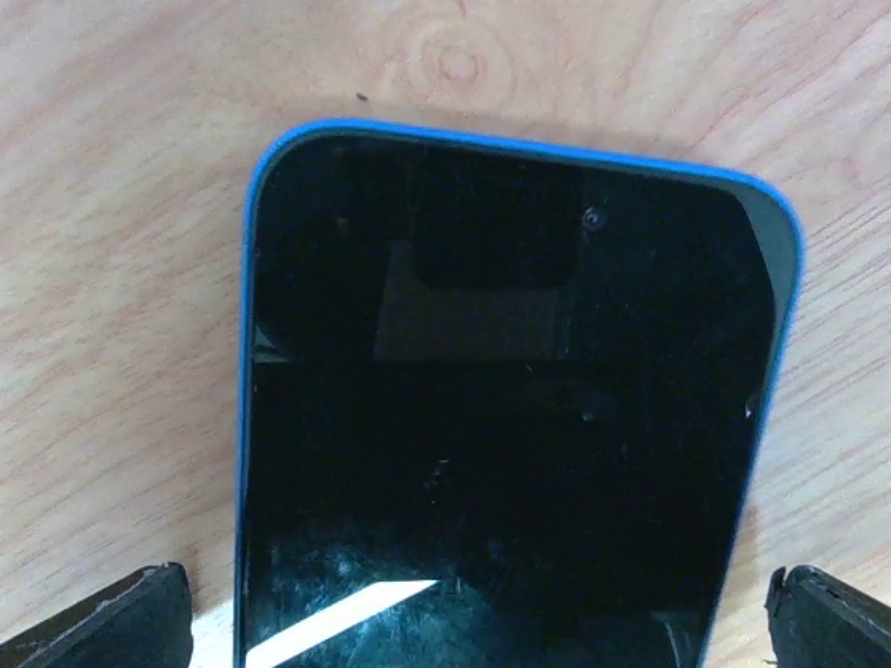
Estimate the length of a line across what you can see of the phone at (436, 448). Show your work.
True size ≈ 7.7 cm
Endpoints: (238, 440), (752, 461)
Size in the image = sqrt((752 - 238)^2 + (461 - 440)^2) = 514 px
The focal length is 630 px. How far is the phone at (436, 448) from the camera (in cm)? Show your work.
Depth = focal length * true size / size in the image = 630 * 7.7 / 514 = 9.4 cm
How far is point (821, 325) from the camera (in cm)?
9.5
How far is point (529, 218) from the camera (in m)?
0.08
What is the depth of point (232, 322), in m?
0.09
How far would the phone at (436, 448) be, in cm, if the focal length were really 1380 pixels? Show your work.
Depth = focal length * true size / size in the image = 1380 * 7.7 / 514 = 20.7 cm
